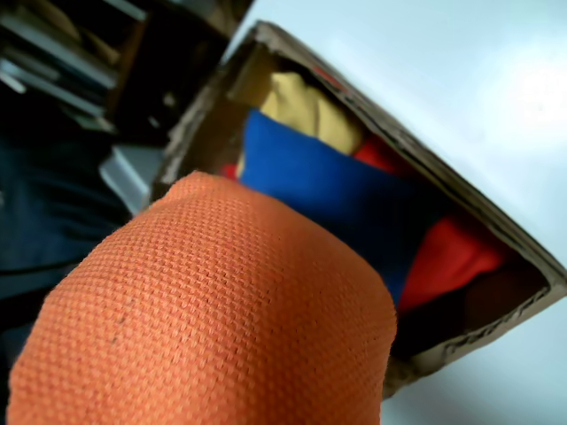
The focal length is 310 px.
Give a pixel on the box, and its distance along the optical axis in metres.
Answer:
(496, 230), 0.100 metres

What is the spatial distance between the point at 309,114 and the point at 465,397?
190mm

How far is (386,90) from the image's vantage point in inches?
6.82

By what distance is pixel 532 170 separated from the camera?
0.490ft

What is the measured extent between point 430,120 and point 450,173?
0.072 m

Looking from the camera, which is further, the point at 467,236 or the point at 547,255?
the point at 467,236

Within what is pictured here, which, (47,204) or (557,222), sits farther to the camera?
(47,204)

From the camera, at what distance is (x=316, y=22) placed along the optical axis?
0.602ft

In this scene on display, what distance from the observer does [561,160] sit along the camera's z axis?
0.470 feet

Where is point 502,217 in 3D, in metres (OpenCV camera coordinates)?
(0.072, 0.000, 0.101)

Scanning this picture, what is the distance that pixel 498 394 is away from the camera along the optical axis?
0.574 ft

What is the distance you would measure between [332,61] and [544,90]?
0.107 metres

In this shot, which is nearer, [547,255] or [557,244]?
[547,255]

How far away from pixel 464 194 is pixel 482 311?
0.045 m

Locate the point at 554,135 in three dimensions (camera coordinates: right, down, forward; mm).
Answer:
(128, -38, 143)

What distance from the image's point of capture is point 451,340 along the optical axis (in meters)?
0.112

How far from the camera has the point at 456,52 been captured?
0.508 ft

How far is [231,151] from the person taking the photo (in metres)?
0.198
